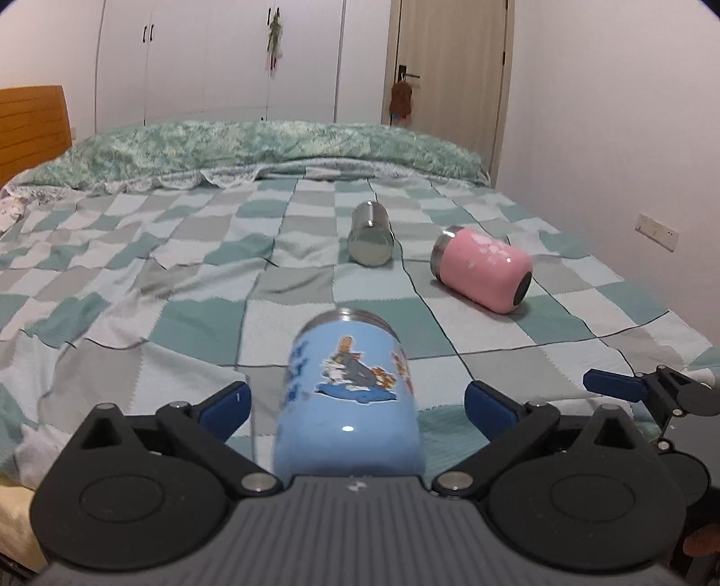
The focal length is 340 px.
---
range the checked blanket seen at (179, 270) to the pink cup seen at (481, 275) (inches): 15.1
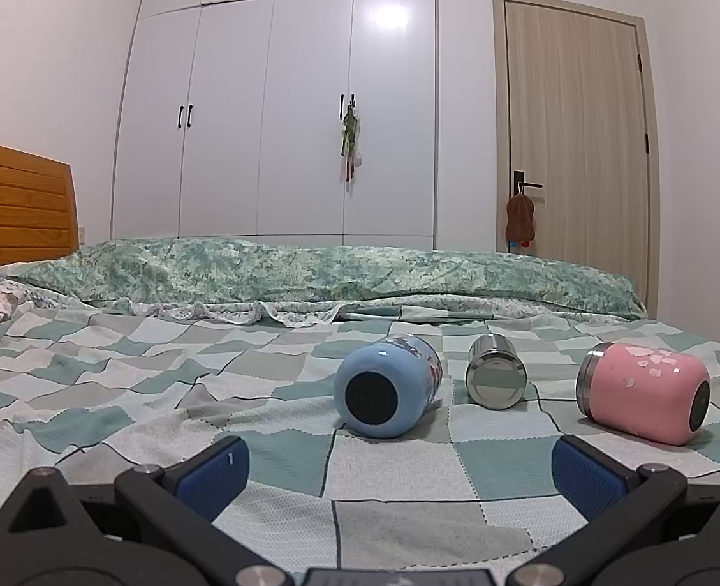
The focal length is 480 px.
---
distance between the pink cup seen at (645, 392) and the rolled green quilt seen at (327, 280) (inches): 33.3
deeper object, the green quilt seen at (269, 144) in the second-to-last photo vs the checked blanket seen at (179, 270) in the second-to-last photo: green quilt
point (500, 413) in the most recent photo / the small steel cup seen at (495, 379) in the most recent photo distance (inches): 1.6
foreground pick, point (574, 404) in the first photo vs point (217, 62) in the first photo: point (574, 404) in the first photo
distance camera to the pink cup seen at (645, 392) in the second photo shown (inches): 13.4
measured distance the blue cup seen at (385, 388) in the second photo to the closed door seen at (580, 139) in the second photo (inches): 89.2
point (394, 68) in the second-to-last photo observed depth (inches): 69.9
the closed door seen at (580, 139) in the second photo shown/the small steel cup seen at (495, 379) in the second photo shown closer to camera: small steel cup
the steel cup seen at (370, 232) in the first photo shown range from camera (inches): 17.6
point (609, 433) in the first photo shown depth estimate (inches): 2.9
